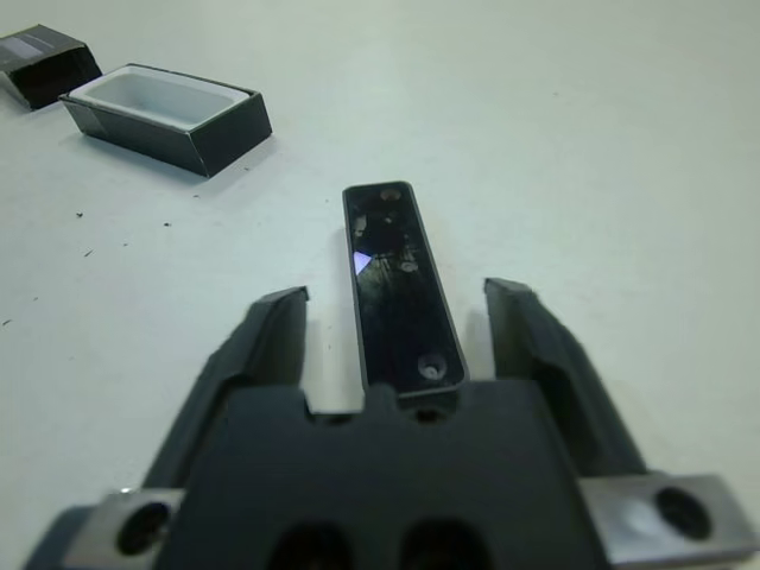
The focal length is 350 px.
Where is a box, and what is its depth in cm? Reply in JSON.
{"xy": [156, 130], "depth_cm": 16.4}
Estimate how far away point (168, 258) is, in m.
0.14
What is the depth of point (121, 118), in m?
0.17
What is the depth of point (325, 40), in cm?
28.3
